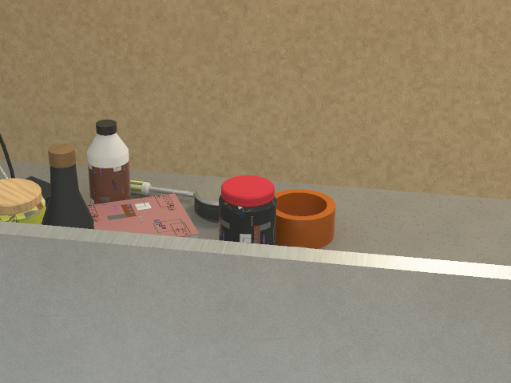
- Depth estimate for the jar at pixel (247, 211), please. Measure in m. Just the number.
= 1.24
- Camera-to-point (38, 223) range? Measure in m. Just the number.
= 1.22
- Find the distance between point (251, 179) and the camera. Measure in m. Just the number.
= 1.29
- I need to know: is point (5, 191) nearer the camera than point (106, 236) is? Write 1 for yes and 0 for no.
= 0
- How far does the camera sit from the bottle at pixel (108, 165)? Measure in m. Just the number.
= 1.37
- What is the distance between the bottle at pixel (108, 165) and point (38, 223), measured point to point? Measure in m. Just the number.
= 0.18
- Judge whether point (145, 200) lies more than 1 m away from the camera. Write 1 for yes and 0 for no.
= 1
